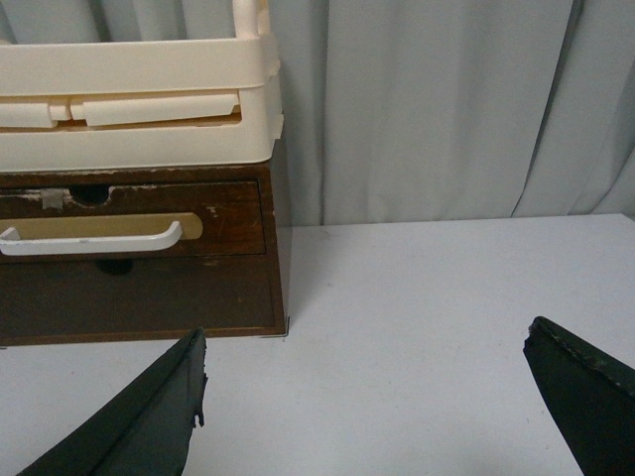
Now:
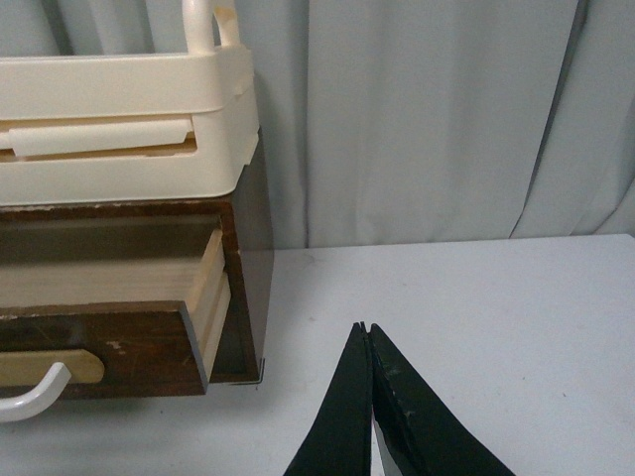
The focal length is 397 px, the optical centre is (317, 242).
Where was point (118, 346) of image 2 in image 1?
moved
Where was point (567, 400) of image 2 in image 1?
hidden
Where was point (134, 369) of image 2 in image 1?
moved
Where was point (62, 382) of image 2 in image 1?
moved
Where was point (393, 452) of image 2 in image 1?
on the gripper
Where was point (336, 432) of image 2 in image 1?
on the gripper
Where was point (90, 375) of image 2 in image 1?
moved
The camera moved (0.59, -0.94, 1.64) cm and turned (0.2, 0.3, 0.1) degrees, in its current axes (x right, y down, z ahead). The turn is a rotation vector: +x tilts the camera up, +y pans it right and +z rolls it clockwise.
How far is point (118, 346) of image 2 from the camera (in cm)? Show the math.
Same point in image 1: it moved, so can't triangulate
Depth by eye ~ 22.1 cm
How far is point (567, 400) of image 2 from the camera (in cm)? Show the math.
Same point in image 1: hidden, so can't triangulate
Depth by eye ~ 40.1 cm
